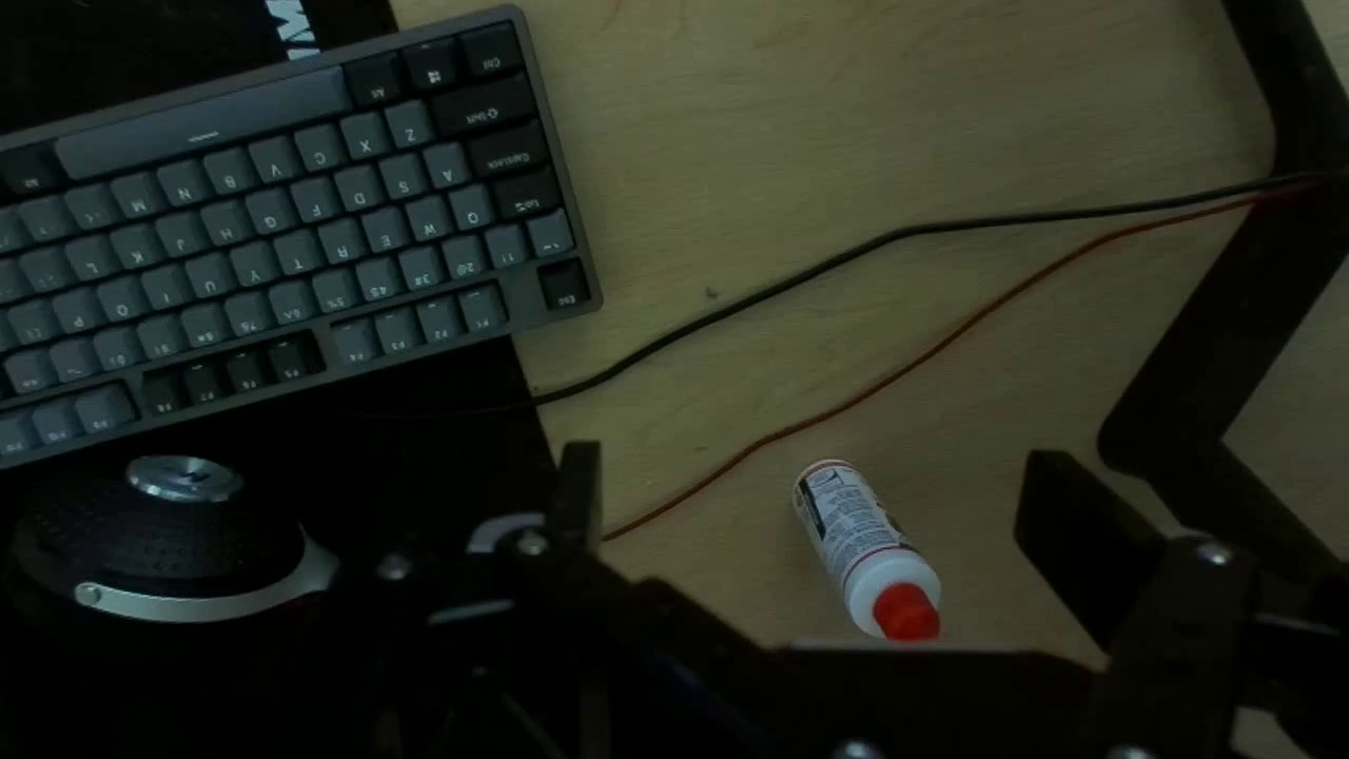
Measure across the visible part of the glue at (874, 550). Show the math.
Real size ≈ 3.9 cm
Edges: (828, 574), (904, 536)
Size in pixels = √((904 - 828)² + (574 - 536)²) = 85 px
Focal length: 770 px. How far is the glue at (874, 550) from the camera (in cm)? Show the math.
Distance from the camera = focal length × real size / size in pixels = 770 × 3.9 / 85 = 35.3 cm
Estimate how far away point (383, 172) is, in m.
0.320
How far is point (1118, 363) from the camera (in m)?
0.419
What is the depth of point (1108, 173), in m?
0.382
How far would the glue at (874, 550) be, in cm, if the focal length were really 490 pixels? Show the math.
Distance from the camera = focal length × real size / size in pixels = 490 × 3.9 / 85 = 22.5 cm
